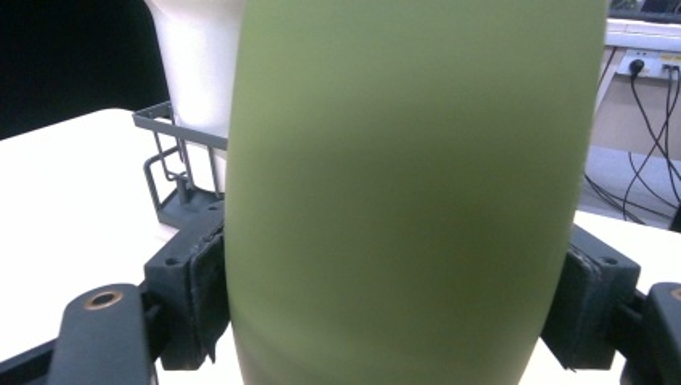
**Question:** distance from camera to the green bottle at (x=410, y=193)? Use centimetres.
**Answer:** About 5.2cm

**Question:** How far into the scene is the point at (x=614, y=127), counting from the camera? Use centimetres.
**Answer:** About 126.1cm

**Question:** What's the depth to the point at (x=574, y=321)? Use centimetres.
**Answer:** About 7.2cm

